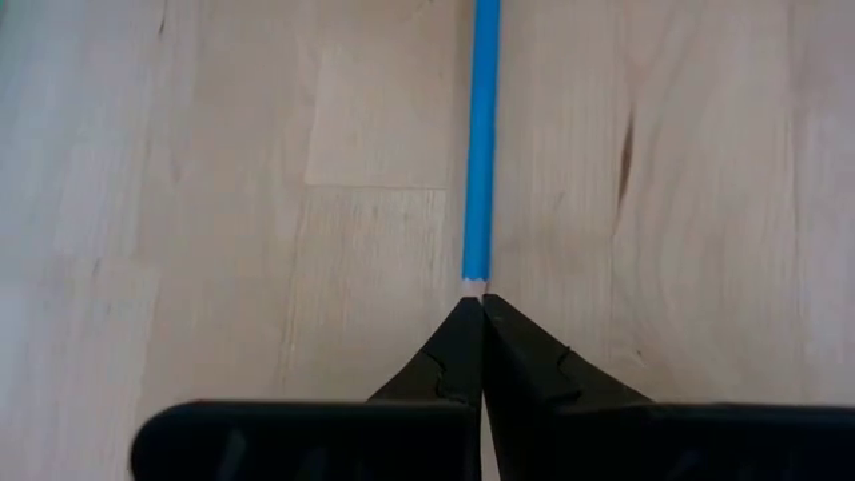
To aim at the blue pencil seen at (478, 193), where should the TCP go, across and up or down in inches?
right 0.1, then up 1.1
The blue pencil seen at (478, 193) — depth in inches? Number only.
4.8
